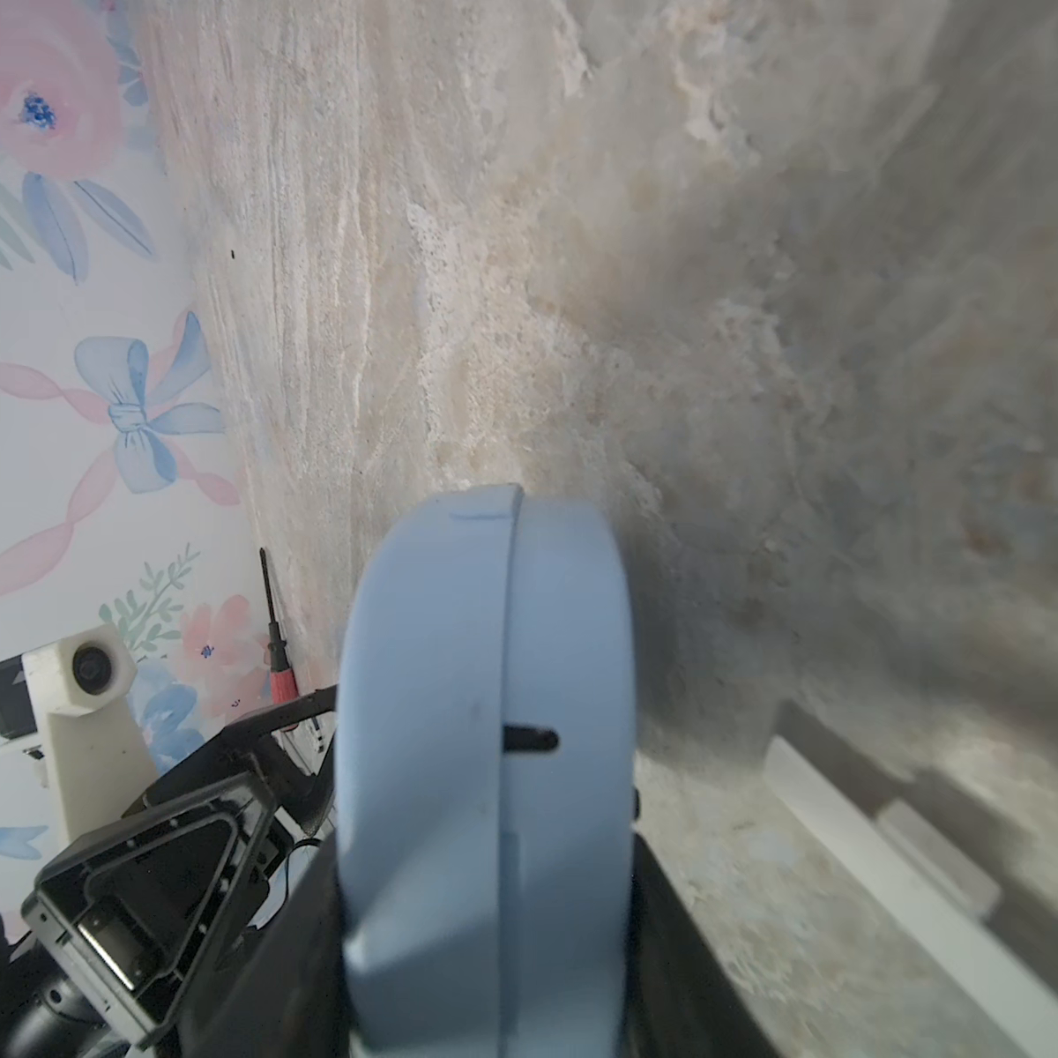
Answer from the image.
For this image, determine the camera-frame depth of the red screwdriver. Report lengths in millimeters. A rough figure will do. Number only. 554
